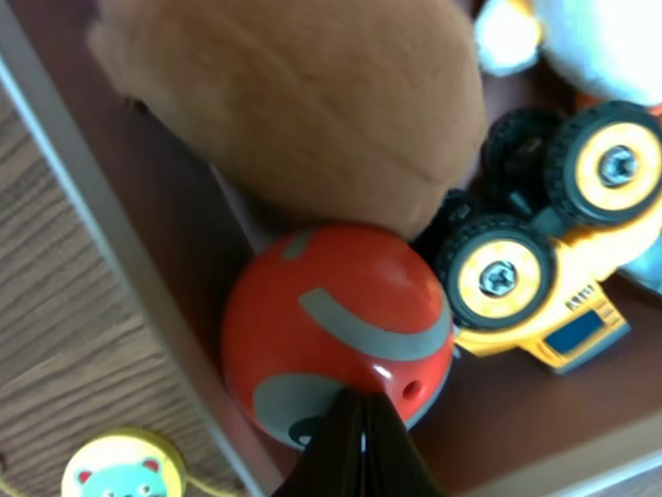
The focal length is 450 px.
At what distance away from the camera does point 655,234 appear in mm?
119

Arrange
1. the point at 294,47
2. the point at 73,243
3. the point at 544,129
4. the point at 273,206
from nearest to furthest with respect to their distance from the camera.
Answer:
the point at 294,47 → the point at 273,206 → the point at 544,129 → the point at 73,243

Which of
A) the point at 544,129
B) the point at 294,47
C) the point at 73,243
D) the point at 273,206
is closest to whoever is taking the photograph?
the point at 294,47

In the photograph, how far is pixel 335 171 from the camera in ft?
0.327

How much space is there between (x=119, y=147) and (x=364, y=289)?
0.066 metres

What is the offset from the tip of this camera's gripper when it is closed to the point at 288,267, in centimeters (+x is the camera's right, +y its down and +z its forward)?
(-1.6, -3.0, 0.7)

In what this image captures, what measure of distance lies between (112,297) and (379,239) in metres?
0.132

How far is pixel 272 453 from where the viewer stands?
0.382 feet

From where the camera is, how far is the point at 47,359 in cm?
19.4

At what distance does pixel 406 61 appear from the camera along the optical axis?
3.60 inches

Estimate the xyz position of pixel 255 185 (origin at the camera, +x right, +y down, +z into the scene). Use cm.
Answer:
(-1.7, -1.4, 10.5)

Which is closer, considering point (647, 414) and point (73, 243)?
point (647, 414)

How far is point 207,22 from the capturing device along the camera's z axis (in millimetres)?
88

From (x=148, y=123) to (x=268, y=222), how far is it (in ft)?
0.193

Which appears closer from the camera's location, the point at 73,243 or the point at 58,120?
the point at 58,120

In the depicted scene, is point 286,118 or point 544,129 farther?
point 544,129

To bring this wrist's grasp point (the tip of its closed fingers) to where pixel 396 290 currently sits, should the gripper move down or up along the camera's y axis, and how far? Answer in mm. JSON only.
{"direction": "up", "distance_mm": 25}

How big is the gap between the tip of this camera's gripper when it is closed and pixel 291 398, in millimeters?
15

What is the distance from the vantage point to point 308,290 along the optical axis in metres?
0.097

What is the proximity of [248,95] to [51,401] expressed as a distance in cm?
17.6

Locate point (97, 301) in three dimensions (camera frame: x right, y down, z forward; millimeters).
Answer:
(-95, 22, 189)

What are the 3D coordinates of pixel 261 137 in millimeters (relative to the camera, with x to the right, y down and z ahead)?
(-15, -24, 96)

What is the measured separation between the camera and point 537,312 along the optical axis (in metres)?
0.120

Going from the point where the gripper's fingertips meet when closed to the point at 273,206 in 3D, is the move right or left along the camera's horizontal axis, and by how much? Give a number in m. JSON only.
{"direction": "left", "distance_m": 0.020}

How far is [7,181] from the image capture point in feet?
0.583

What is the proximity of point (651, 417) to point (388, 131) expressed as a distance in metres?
0.104
